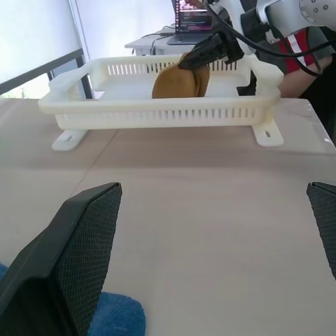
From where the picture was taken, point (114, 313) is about twenty-three centimetres away.
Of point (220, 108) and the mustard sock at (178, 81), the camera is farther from the mustard sock at (178, 81).
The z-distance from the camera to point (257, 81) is forty-two centimetres.
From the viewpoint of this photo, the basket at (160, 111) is thirty-eight centimetres away.
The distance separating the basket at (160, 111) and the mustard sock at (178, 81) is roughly nine centimetres.
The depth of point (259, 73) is forty-two centimetres.
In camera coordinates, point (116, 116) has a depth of forty centimetres.
